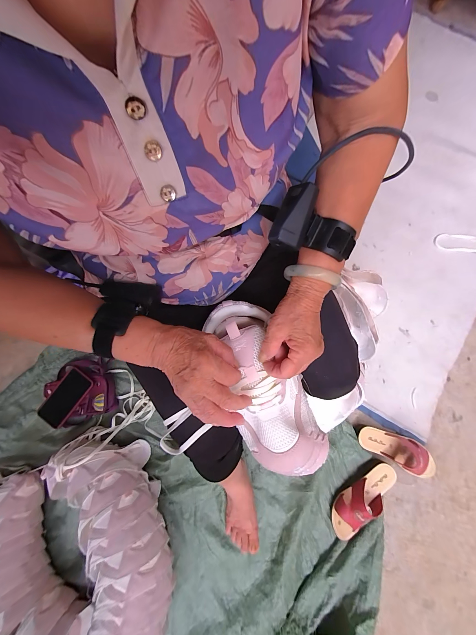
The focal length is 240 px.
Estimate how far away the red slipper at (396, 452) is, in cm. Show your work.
Edge pixels: (359, 429), (436, 470)
Physical size parallel to the image plane ≈ 24.3 cm
Size in the image = √((436 − 359)² + (470 − 429)²) = 87 px
Distance = focal length × physical size / size in the image = 240 × 24.3 / 87 = 67.0 cm
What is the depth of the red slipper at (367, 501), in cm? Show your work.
Edge pixels: (332, 526), (396, 475)
Physical size parallel to the image plane ≈ 22.1 cm
Size in the image = √((396 − 332)² + (526 − 475)²) = 82 px
Distance = focal length × physical size / size in the image = 240 × 22.1 / 82 = 64.7 cm
